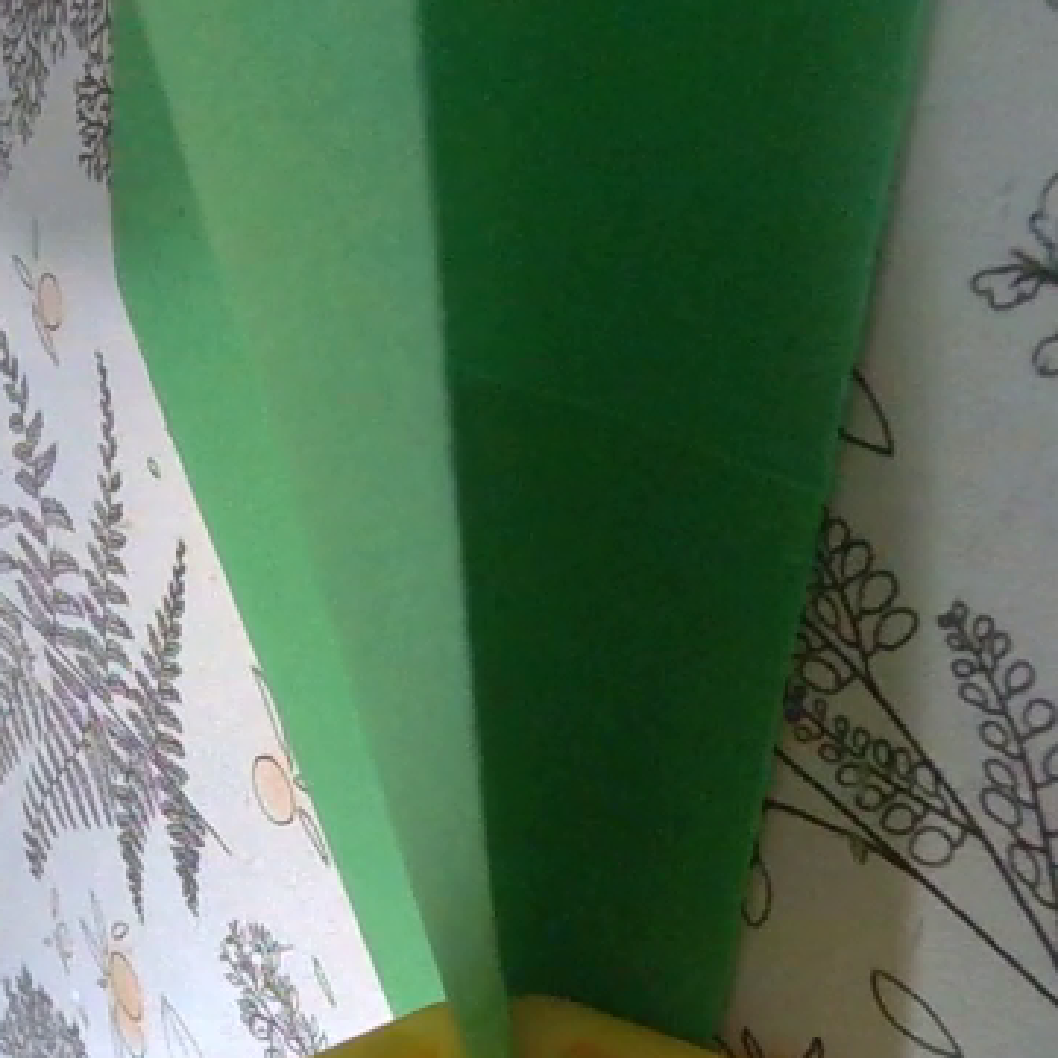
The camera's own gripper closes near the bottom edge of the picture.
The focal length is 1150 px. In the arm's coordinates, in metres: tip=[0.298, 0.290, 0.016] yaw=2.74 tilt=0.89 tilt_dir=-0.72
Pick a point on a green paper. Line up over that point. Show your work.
Green paper: pixel (493, 276)
Going straight down, the gripper lands at: (549, 1026)
Offset right in the image ≈ 0.002 m
Offset up in the image ≈ 0.060 m
Image right, in the arm's axes = (cos(yaw), sin(yaw)) = (cos(2.74), sin(2.74)) = (-0.920, 0.391)
Image up, in the arm's axes = (-sin(yaw), cos(yaw)) = (-0.391, -0.920)
Move = offset right × image right + offset up × image up = 0.002 × (-0.920, 0.391) + 0.060 × (-0.391, -0.920) = (-0.025, -0.054) m
New position = tip + move = (0.298, 0.290) + (-0.025, -0.054) = (0.273, 0.236) m
Length of the move = √((-0.025)² + (-0.054)²) = 0.060 m
Lined up to begin with (within 0.02 m)? 0.060 ≥ 0.02, so no
